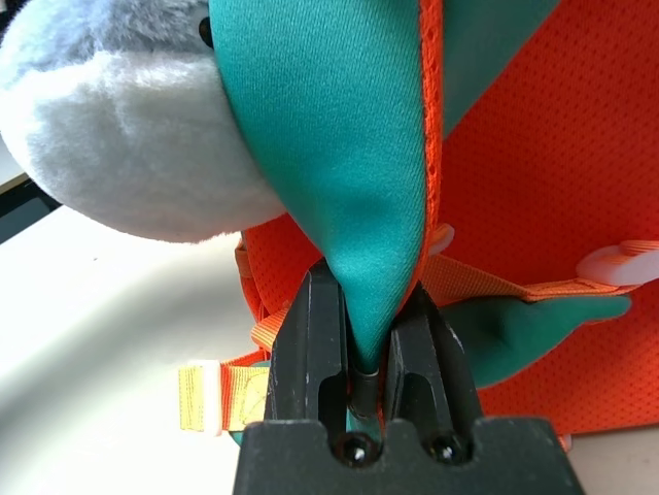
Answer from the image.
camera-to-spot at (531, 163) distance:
147 mm
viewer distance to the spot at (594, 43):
130 mm
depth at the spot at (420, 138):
79 mm
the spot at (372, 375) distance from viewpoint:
95 mm
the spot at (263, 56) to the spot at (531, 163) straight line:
110 mm
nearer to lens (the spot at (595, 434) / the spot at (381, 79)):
the spot at (381, 79)
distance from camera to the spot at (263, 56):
81 mm
